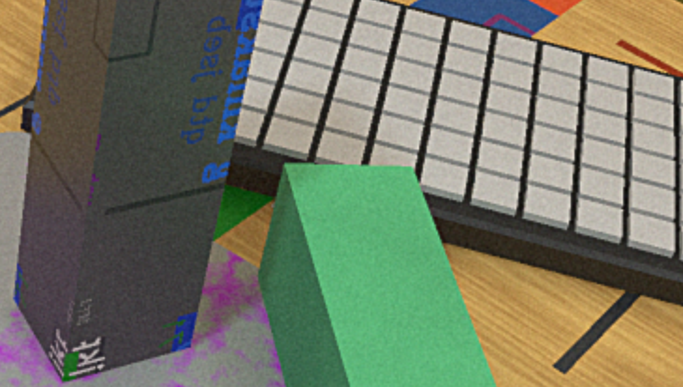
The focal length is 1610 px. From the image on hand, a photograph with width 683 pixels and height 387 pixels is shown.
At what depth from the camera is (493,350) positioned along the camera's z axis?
540mm

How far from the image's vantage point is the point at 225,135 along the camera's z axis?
453 millimetres

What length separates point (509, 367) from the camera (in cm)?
53.6

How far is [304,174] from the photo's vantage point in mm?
509

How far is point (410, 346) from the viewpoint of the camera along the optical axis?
45.9cm

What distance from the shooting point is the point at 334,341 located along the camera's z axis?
0.457m

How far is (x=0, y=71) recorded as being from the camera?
23.64 inches

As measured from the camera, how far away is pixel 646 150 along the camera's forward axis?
2.024 feet

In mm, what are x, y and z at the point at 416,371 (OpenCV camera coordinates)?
(21, 50, 452)

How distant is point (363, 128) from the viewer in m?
0.590

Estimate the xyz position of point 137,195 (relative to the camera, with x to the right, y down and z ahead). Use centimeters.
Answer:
(-5.7, 0.0, 45.0)

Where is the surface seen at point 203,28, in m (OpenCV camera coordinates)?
(-0.036, -0.043, 0.422)
